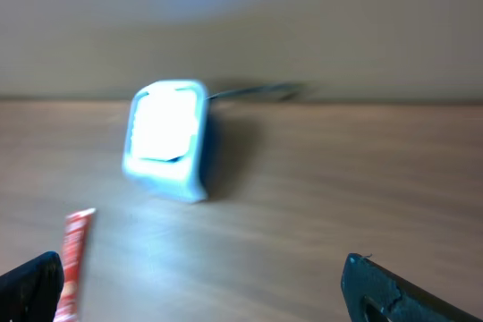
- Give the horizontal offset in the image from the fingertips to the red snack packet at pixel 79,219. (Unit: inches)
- Best guess: 7.1 in to the left.
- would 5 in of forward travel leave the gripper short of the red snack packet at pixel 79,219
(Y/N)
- Y.
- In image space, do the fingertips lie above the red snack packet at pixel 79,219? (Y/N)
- N.
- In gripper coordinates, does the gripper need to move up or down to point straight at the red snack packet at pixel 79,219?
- You'd move down.
